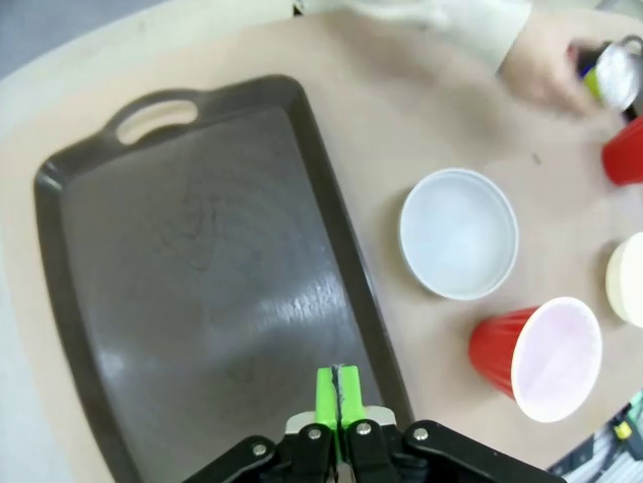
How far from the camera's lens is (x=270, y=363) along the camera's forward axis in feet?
0.965

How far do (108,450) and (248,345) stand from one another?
173 millimetres

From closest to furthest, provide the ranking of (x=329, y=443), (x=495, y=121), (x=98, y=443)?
(x=329, y=443)
(x=98, y=443)
(x=495, y=121)

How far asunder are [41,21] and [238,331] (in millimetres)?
1816

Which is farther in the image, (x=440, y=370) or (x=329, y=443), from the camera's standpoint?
(x=440, y=370)

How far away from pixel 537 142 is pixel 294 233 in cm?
29.4

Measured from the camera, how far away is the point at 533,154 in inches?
14.06

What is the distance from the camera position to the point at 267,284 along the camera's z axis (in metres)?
0.302

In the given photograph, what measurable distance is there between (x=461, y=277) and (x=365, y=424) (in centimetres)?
25.3

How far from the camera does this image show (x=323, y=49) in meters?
0.353

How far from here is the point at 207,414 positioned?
281 mm

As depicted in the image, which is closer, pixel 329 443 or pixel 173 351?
pixel 329 443

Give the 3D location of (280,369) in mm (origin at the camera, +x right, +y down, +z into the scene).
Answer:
(-34, 107, 294)

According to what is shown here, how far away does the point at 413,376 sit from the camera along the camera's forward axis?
31.9 centimetres

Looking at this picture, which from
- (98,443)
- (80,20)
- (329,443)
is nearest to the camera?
(329,443)

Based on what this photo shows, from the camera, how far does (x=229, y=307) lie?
29.5 centimetres

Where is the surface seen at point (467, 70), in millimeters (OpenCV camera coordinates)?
(166, -194, 365)

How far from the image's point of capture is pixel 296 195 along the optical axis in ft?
1.034

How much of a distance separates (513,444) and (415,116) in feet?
1.195

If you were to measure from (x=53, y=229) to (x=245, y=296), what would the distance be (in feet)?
0.618

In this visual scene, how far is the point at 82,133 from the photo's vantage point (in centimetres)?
29.3

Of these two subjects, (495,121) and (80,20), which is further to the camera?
(80,20)

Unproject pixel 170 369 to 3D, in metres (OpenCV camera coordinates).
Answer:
(-0.128, 0.108, 0.282)
